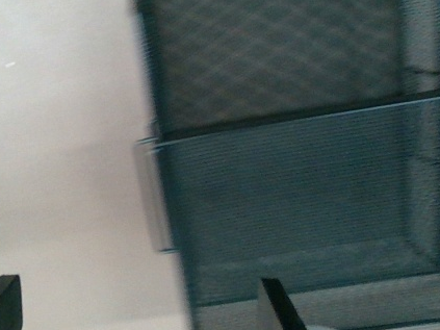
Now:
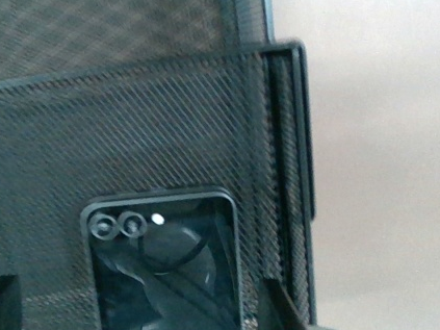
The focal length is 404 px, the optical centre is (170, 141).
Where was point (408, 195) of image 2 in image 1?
out of view
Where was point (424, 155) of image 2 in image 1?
out of view
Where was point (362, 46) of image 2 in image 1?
out of view
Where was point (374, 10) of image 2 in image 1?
out of view
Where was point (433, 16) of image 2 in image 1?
out of view
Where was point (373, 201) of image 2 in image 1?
out of view
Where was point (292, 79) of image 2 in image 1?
out of view
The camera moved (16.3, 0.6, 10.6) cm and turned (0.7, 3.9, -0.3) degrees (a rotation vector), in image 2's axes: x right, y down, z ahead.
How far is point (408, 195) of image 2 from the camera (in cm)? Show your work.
In image 1: out of view, so can't triangulate
Depth by eye ≈ 34.3 cm
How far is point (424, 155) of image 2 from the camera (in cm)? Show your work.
In image 1: out of view, so can't triangulate
Depth by eye ≈ 33.6 cm
